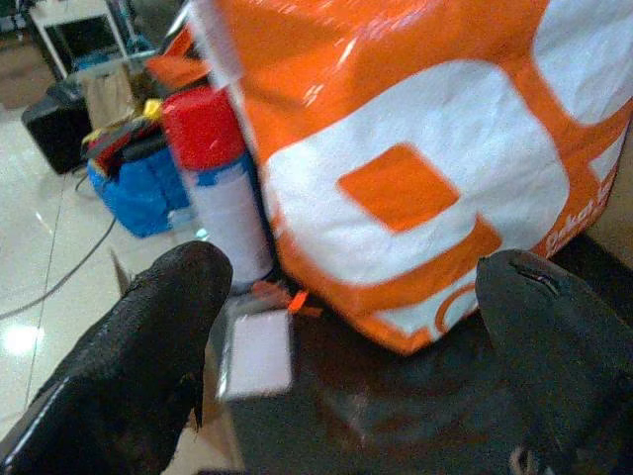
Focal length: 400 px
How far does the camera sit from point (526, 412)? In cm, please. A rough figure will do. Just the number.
8

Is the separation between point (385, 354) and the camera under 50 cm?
yes

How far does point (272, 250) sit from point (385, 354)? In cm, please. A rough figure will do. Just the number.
15

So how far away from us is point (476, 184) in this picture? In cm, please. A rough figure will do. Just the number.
26

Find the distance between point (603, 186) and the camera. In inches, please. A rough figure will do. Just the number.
13

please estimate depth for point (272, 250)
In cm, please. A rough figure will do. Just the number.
41

